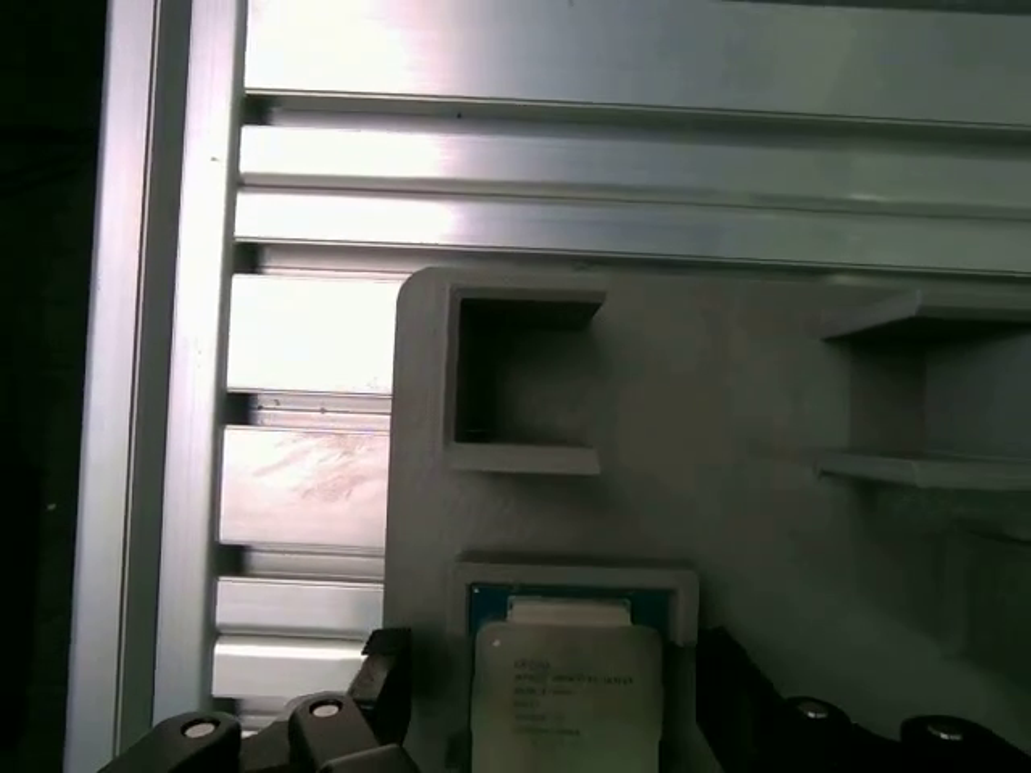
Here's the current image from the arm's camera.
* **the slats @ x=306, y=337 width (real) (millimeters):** 30
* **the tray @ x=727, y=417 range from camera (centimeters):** 16.0
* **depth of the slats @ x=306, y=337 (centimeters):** 16.8
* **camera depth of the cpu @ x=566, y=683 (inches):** 5.6
